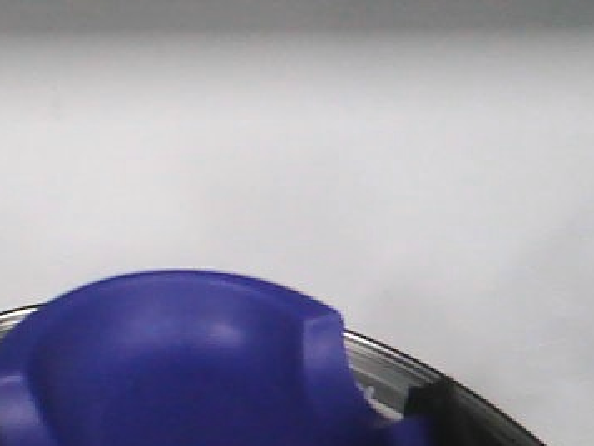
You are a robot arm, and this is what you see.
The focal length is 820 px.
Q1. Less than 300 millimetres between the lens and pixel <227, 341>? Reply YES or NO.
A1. YES

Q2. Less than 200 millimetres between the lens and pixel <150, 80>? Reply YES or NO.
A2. NO

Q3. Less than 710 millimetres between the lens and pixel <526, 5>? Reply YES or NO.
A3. YES

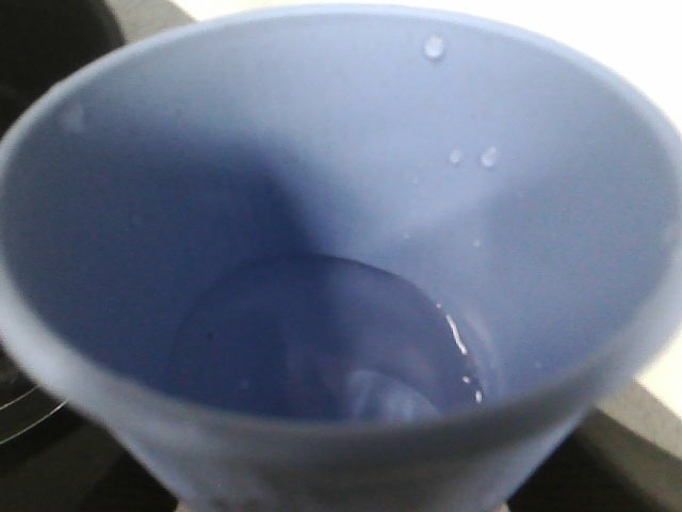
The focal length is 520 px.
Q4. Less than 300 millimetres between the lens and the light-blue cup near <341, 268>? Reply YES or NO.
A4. YES

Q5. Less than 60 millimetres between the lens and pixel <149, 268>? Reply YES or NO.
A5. NO

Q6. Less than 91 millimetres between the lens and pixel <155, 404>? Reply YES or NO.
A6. YES

